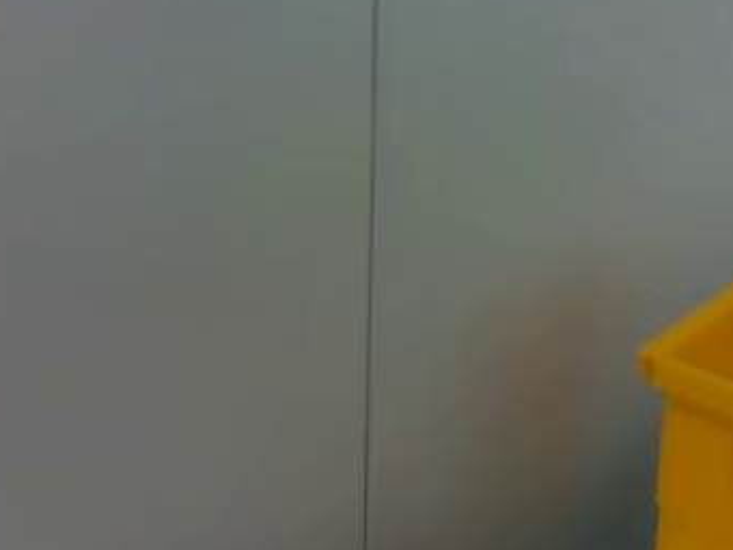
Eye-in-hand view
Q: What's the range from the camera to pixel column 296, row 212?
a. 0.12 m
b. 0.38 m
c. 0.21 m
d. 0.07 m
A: b
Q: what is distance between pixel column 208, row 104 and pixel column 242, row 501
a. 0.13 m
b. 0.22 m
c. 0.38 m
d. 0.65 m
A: a
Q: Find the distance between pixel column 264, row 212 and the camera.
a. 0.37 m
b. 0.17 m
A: a
